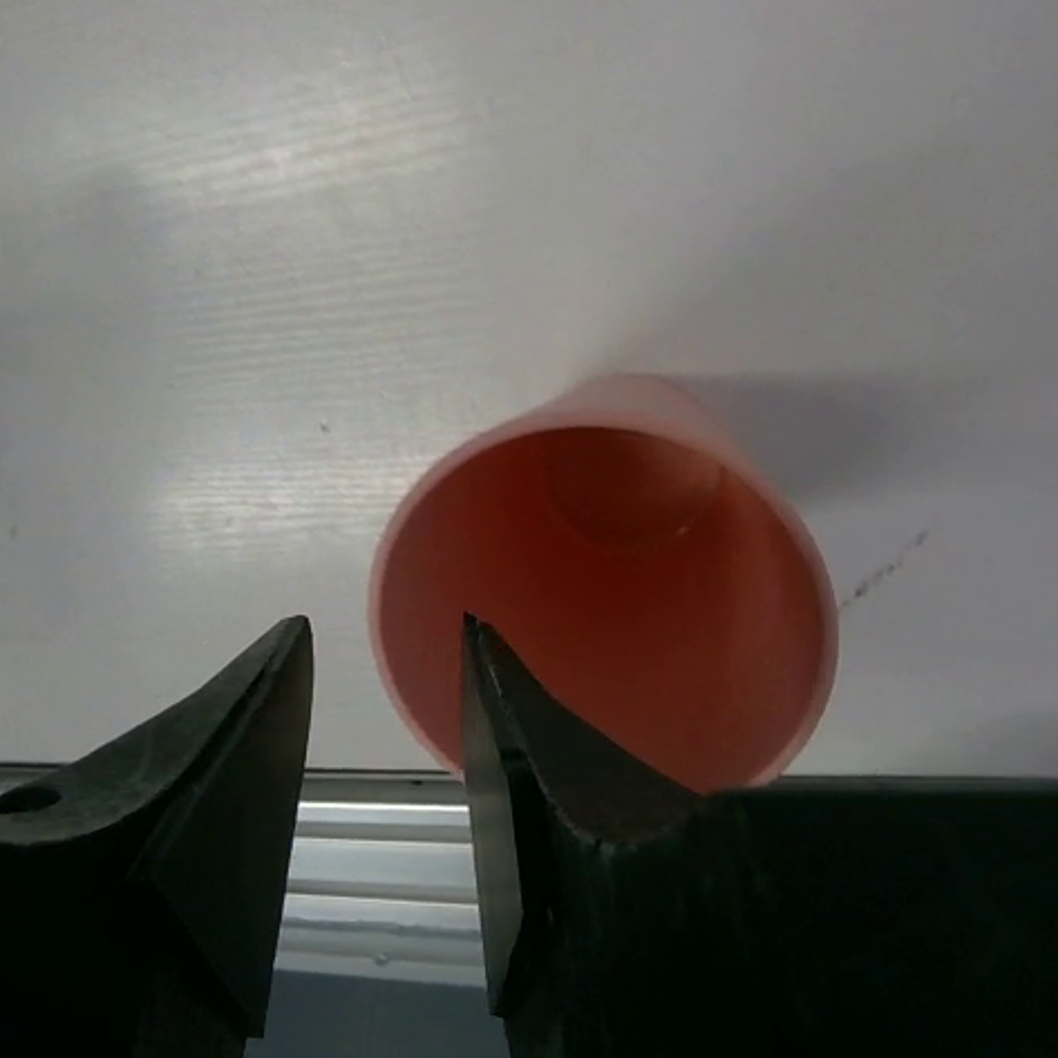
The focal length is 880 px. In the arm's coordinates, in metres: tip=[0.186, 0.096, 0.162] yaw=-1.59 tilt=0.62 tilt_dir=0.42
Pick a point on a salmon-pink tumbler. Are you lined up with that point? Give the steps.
Salmon-pink tumbler: at (602, 526)
Spot straight below the gripper: (488, 507)
Gap right in the image ≈ 0.023 m
Gap up in the image ≈ -0.025 m
Image right, in the arm's axes = (cos(yaw), sin(yaw)) = (cos(-1.59), sin(-1.59)) = (-0.019, -1.000)
Image up, in the arm's axes = (-sin(yaw), cos(yaw)) = (1.000, -0.019)
Move = gap right × image right + gap up × image up = 0.023 × (-0.019, -1.000) + (-0.025) × (1.000, -0.019) = (-0.025, -0.023) m
Goal = tip + move = (0.186, 0.096) + (-0.025, -0.023) = (0.161, 0.073) m
Distance to move = √((-0.025)² + (-0.023)²) = 0.034 m
Lined up (within 0.02 m)? 0.034 ≥ 0.02, so no
